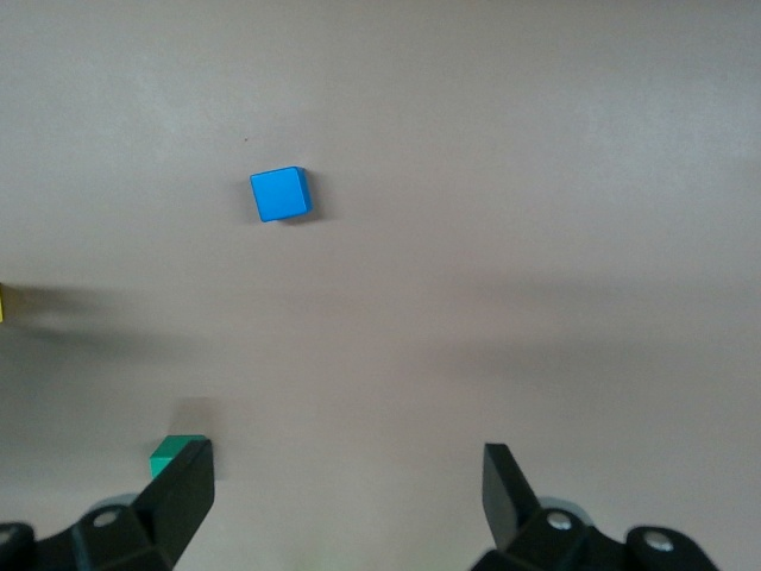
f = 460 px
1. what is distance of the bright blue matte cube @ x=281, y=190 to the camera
The bright blue matte cube @ x=281, y=190 sits about 18.6 in away.
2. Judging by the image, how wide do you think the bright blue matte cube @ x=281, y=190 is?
About 2.1 in, judging by the image.
